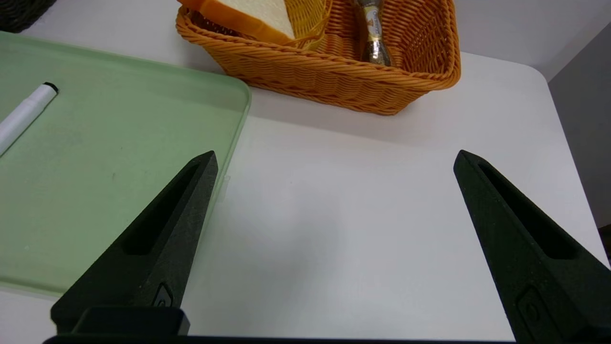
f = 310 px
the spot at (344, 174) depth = 337 mm
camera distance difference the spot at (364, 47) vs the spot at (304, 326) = 125 mm
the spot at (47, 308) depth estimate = 242 mm
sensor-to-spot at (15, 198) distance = 283 mm
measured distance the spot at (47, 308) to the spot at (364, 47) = 405 mm
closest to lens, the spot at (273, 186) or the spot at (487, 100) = the spot at (273, 186)
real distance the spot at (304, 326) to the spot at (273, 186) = 134 mm
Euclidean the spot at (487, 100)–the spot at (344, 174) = 246 mm
